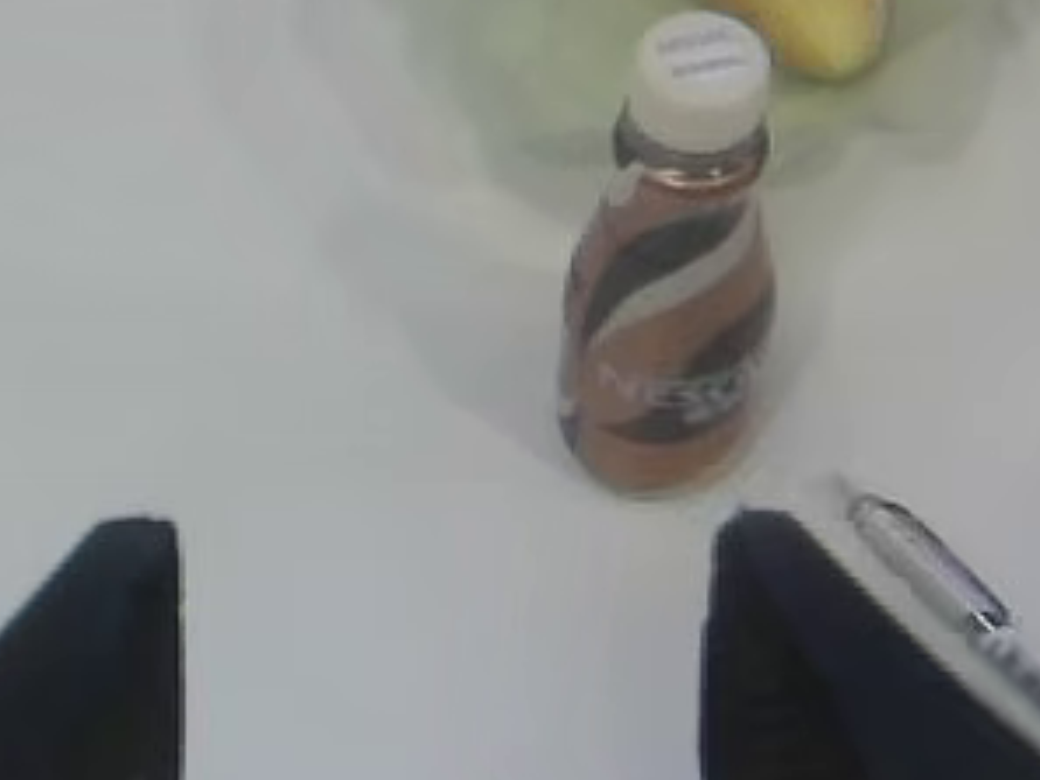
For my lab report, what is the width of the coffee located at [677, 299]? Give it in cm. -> 4.8cm.
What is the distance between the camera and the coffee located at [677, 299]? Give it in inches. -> 16.9in.
